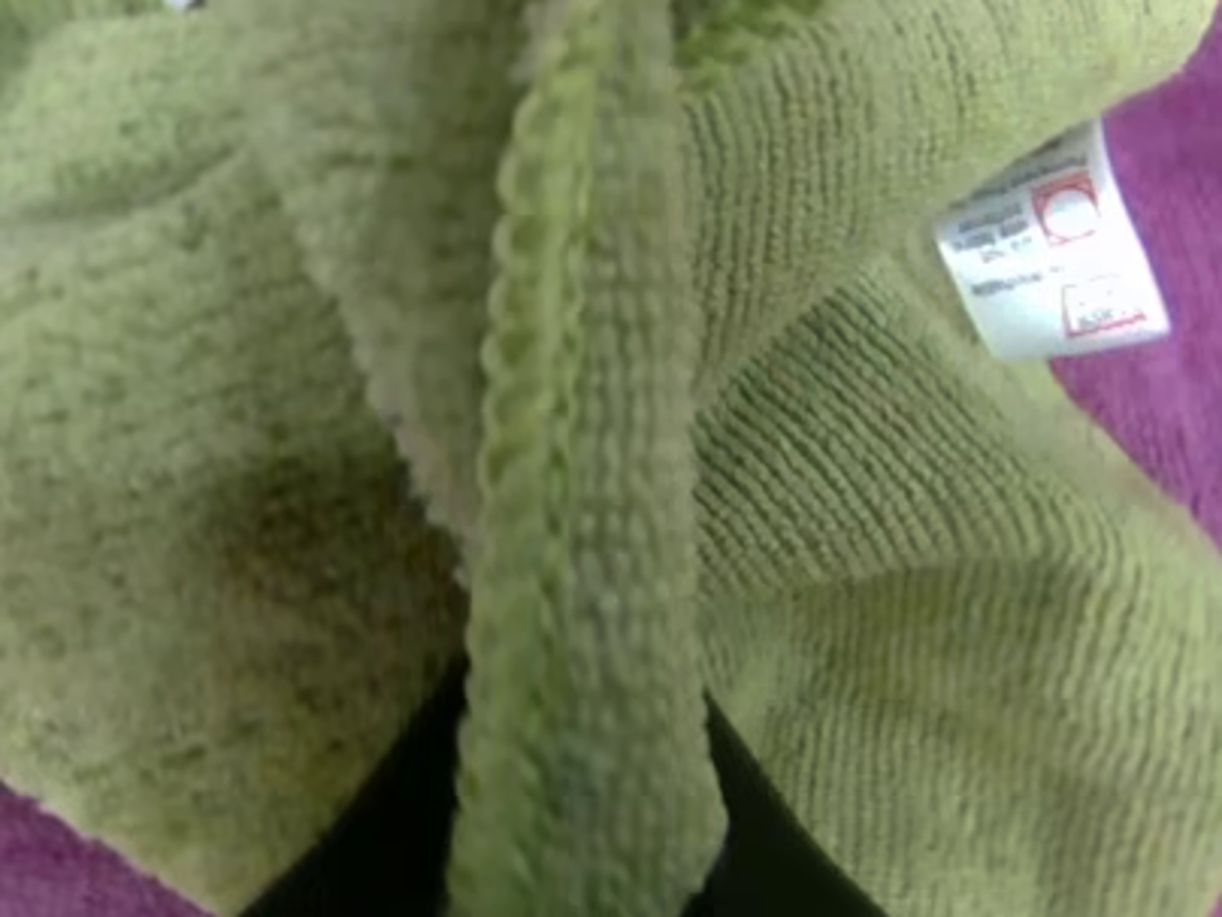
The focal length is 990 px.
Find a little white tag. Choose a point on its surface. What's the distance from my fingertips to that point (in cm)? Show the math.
Where the fingertips would meet: pixel (557, 728), depth ≈ 9.5 cm
Little white tag: pixel (1042, 249), depth ≈ 11.0 cm
Ahead = object depth − fingertip depth = 11.0 − 9.5 = 1.5 cm
Right of the fingertips ≈ 5.5 cm
Down from the fingertips ≈ -4.8 cm
Distance = √(ahead² + right² + down²) = √(1.5² + 5.5² + (-4.8)²) = 7.5 cm
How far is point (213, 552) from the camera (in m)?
0.085
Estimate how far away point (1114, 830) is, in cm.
11.3
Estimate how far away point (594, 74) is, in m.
0.063
